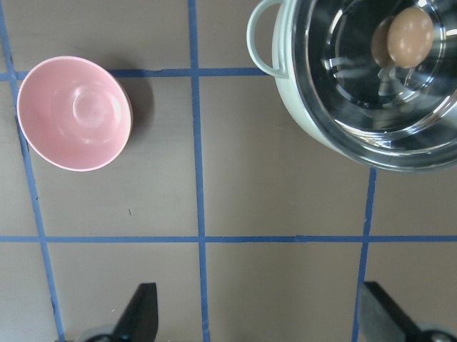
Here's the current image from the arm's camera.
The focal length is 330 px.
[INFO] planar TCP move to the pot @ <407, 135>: Right 18 centimetres and up 8 centimetres.
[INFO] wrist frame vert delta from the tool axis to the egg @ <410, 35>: Up 18 centimetres.
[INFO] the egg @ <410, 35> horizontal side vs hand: Right.
